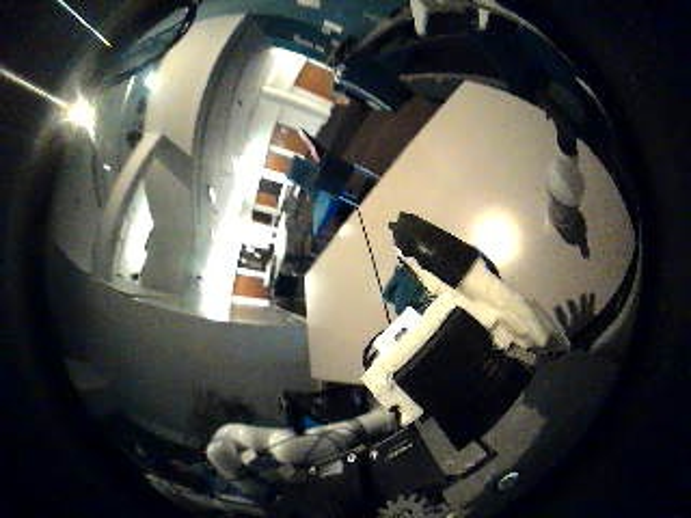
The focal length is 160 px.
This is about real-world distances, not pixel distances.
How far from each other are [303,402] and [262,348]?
1.24 meters

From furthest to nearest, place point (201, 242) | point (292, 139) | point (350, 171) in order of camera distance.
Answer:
point (292, 139)
point (201, 242)
point (350, 171)

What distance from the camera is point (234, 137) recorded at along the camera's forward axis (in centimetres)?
325.5

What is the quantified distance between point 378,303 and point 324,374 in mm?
629

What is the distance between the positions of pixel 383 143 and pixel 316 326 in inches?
110.08

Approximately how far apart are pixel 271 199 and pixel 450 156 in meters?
6.31

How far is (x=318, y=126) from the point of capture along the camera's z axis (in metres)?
4.50

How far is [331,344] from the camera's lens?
853mm

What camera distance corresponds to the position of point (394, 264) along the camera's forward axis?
59.1 centimetres

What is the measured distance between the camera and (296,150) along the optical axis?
16.240 feet

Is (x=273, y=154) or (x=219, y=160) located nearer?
(x=219, y=160)

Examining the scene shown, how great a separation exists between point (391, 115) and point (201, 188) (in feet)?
14.36

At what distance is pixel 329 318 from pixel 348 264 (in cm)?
35.4

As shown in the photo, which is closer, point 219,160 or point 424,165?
point 424,165

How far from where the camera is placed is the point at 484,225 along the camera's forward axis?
1.074ft

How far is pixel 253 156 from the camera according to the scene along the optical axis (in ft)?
15.06

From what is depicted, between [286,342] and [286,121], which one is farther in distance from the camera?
[286,121]

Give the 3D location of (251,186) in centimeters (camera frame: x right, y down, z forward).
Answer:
(-335.1, -255.0, 525.1)

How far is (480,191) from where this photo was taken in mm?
341

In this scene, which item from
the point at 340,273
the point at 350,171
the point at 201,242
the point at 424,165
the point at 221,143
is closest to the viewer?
the point at 424,165

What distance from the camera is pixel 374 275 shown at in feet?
2.18

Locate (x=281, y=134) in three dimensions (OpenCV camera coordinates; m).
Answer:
(-2.025, -4.026, 4.442)

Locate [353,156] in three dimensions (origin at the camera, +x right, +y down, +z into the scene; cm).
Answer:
(22.3, -218.5, 324.4)
